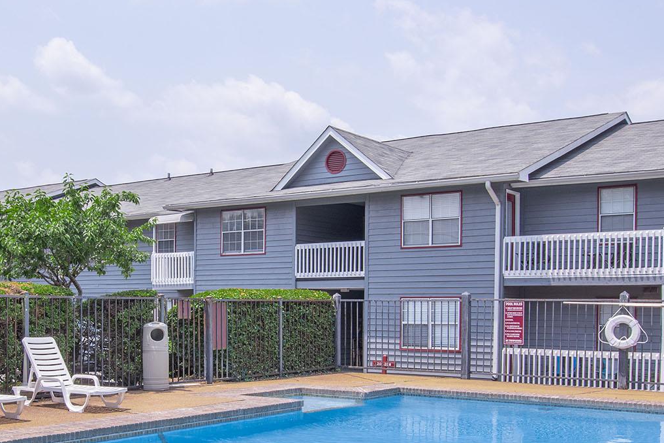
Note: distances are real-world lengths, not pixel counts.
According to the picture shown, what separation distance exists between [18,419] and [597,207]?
14.7 meters

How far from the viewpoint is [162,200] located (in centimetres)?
2839

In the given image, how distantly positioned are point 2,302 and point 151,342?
3033 mm

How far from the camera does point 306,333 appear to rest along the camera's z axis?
63.4 ft

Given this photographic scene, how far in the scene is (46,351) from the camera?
485 inches

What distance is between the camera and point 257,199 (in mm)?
23951

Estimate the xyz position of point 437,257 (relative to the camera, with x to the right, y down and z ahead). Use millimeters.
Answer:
(2490, 957, 21512)

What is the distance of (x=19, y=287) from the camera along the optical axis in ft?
52.0

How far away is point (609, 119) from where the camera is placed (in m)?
23.9

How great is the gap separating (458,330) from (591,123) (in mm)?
6805

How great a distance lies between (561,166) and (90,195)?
11.2 metres

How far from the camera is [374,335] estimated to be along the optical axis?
21733mm

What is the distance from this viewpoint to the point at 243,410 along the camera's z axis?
12219 millimetres

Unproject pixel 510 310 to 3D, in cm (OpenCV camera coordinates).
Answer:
(396, 209, 2001)

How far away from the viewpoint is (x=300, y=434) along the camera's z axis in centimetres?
1164

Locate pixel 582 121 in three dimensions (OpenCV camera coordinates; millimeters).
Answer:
(6372, -2470, 23949)
